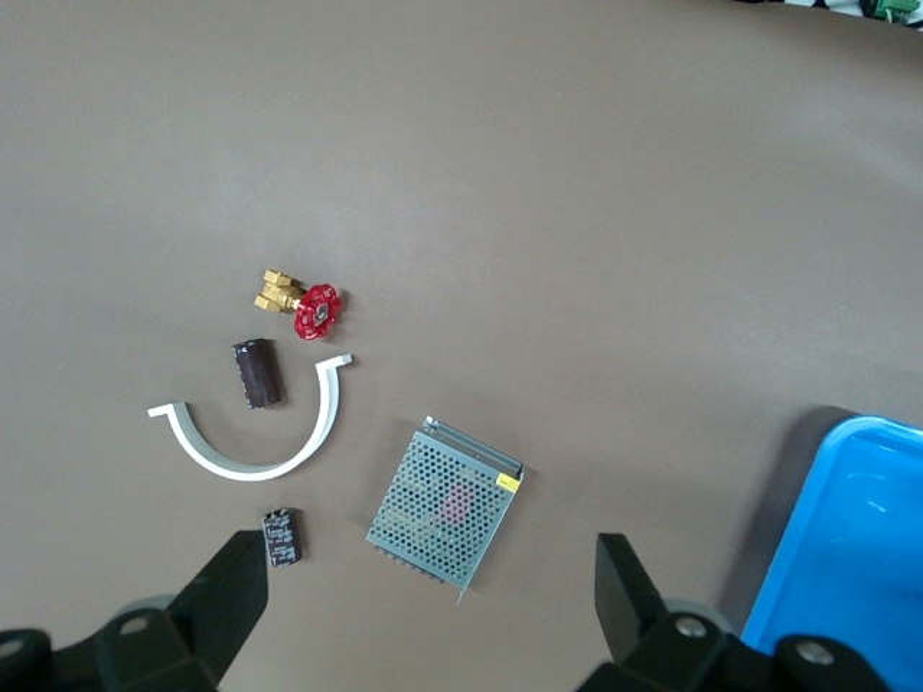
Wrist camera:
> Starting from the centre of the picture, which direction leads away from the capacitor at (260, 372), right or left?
Right.
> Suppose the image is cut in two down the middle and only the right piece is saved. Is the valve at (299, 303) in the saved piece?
No.
